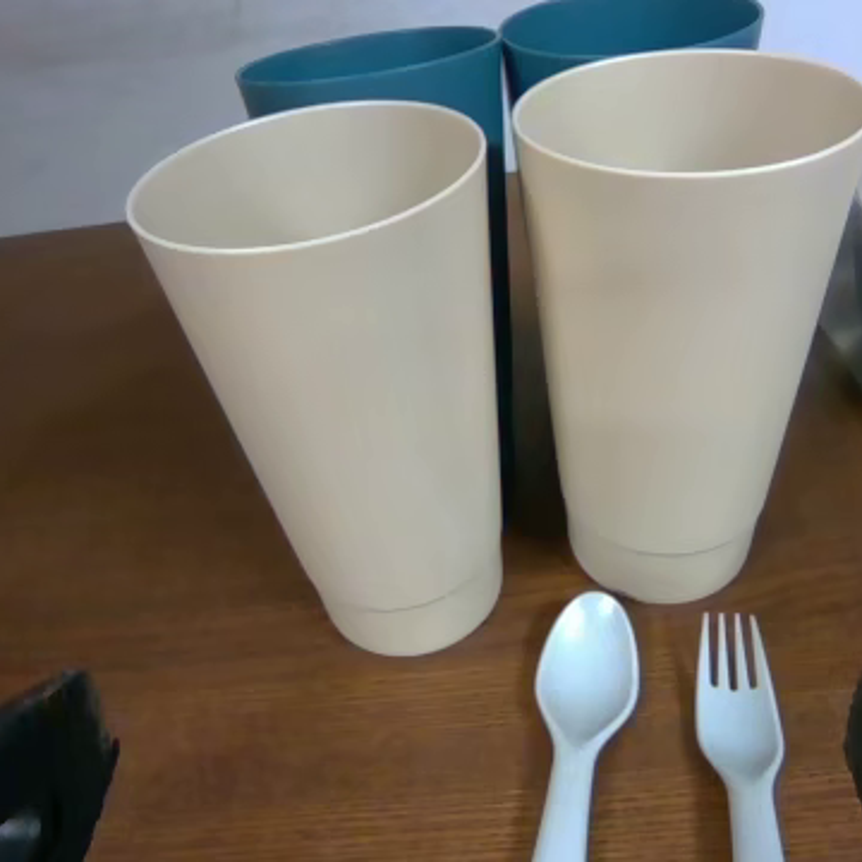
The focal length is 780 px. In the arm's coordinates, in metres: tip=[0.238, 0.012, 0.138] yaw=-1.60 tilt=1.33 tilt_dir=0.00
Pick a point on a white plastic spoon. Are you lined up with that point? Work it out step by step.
White plastic spoon: at (587, 669)
Spot straight below the gripper: below the picture
Offset right in the picture ~ 0.019 m
Offset up in the picture ~ 0.097 m
Picture right, in the arm's axes = (cos(yaw), sin(yaw)) = (cos(-1.60), sin(-1.60)) = (-0.029, -1.000)
Picture up, in the arm's axes = (-sin(yaw), cos(yaw)) = (1.000, -0.029)
Move = offset right * picture right + offset up * picture up = 0.019 * (-0.029, -1.000) + 0.097 * (1.000, -0.029) = (0.096, -0.022) m
Goal = tip + move = (0.238, 0.012) + (0.096, -0.022) = (0.334, -0.010) m
Distance to move = sqrt(0.096**2 + (-0.022)**2) = 0.098 m
Lined up (within 0.02 m)? 0.098 >= 0.02, so no
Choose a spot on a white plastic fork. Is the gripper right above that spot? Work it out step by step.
White plastic fork: at (736, 705)
Spot straight below the gripper: below the picture
Offset right in the picture ~ 0.066 m
Offset up in the picture ~ 0.082 m
Picture right, in the arm's axes = (cos(yaw), sin(yaw)) = (cos(-1.60), sin(-1.60)) = (-0.029, -1.000)
Picture up, in the arm's axes = (-sin(yaw), cos(yaw)) = (1.000, -0.029)
Move = offset right * picture right + offset up * picture up = 0.066 * (-0.029, -1.000) + 0.082 * (1.000, -0.029) = (0.080, -0.068) m
Goal = tip + move = (0.238, 0.012) + (0.080, -0.068) = (0.318, -0.056) m
Distance to move = sqrt(0.080**2 + (-0.068)**2) = 0.105 m
Lined up (within 0.02 m)? 0.105 >= 0.02, so no
